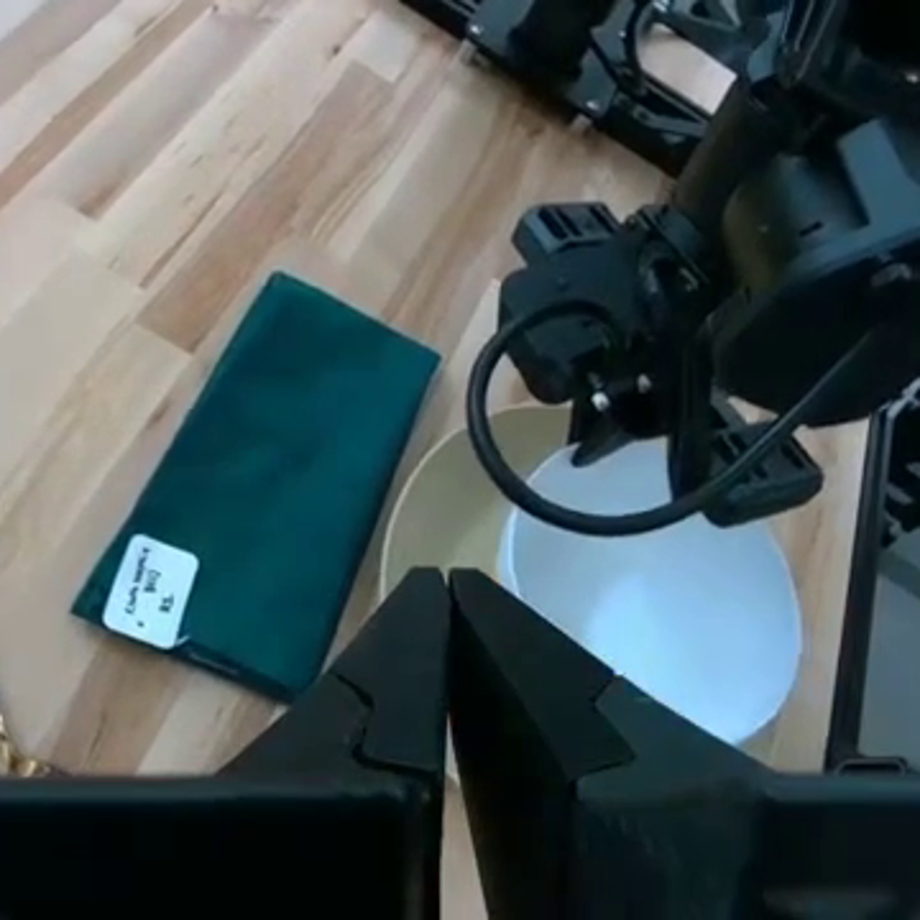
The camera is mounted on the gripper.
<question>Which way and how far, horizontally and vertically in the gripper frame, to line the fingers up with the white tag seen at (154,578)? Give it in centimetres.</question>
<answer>12.1 left and 13.0 down</answer>
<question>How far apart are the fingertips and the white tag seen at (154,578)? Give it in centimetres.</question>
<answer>31.3</answer>
